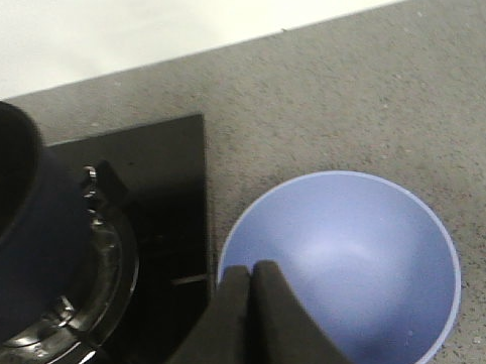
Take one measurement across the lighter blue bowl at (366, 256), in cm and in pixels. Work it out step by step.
True span: about 14.8 cm
Opposite edges: (260, 198), (451, 328)
Apparent span = sqrt((451 - 260)^2 + (328 - 198)^2) = 231 px
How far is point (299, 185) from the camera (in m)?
0.362
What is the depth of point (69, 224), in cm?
34.3
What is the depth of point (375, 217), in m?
0.370
